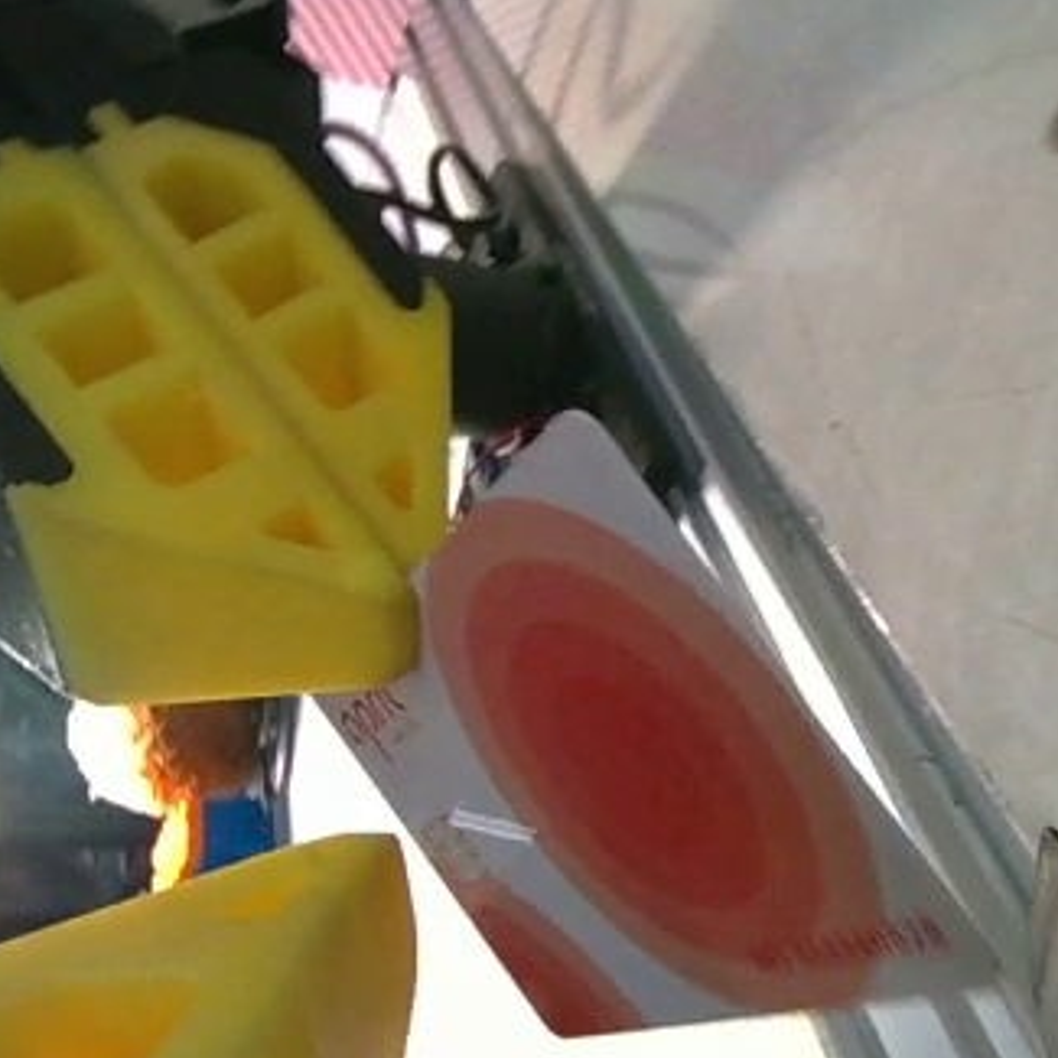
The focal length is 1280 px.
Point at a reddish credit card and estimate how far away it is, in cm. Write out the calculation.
Location: (623, 786)
Endpoints: (442, 547), (784, 1007)
Apparent span = √((784 − 442)² + (1007 − 547)²) = 573 px
Actual span ≈ 5.2 cm
Distance from the camera = focal length × actual span / apparent span = 1280 × 5.2 / 573 = 11.6 cm
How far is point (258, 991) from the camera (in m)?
0.067
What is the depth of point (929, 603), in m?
0.281
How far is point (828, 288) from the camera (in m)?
0.328
